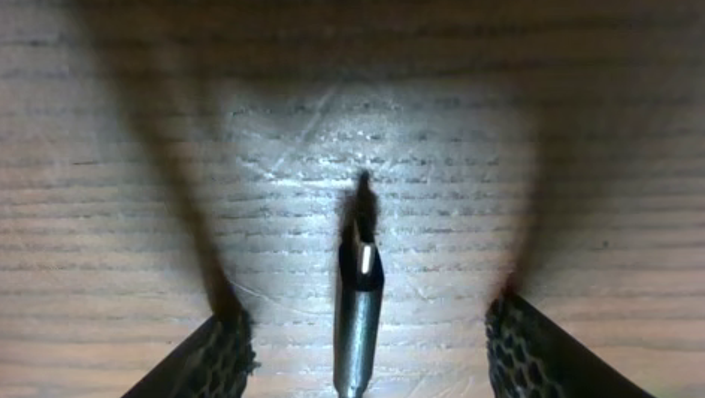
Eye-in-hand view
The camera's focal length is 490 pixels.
camera depth of the surface at (418, 379)	0.115m
distance between the surface at (67, 258) and the surface at (677, 334)	0.120m
distance from the surface at (474, 156) to the surface at (418, 379)	0.067m
